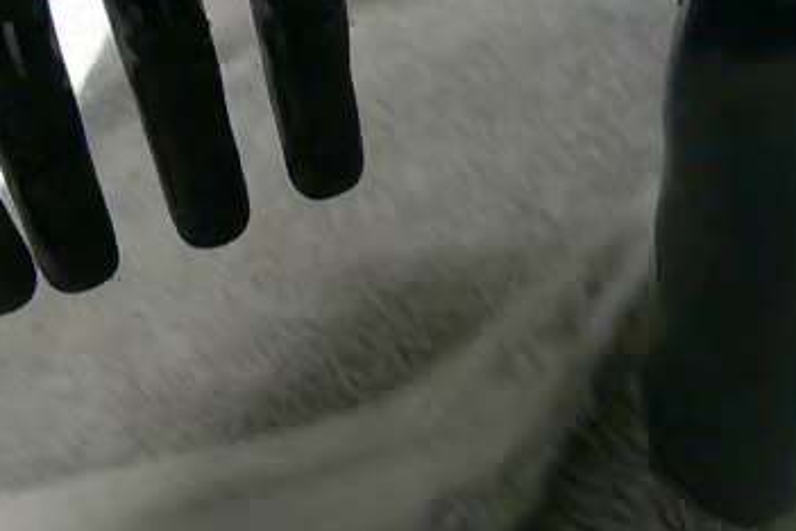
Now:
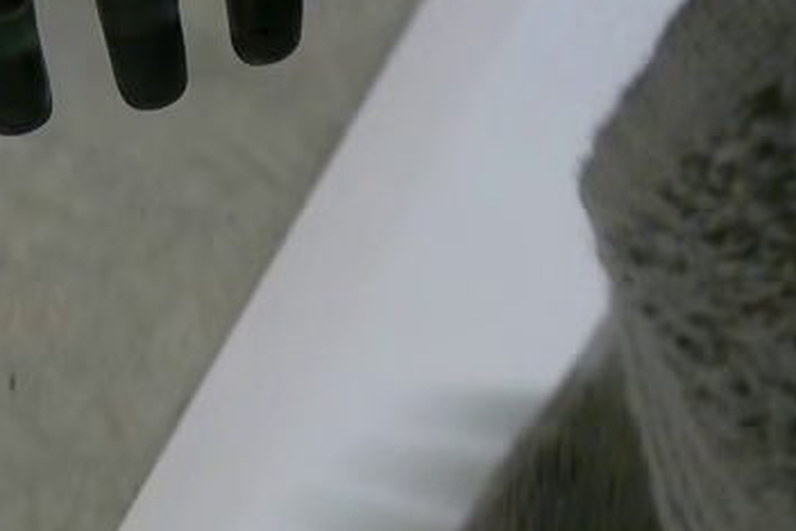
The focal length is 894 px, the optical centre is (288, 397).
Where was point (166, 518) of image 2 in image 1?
out of view
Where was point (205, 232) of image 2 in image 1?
out of view
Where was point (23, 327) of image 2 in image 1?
out of view
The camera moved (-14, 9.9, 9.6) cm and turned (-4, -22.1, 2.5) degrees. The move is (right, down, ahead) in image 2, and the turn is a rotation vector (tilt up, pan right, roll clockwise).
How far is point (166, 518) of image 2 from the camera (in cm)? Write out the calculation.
Same point in image 1: out of view, so can't triangulate
Depth ≈ 48.3 cm
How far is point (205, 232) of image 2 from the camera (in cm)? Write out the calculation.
Same point in image 1: out of view, so can't triangulate
Depth ≈ 56.8 cm
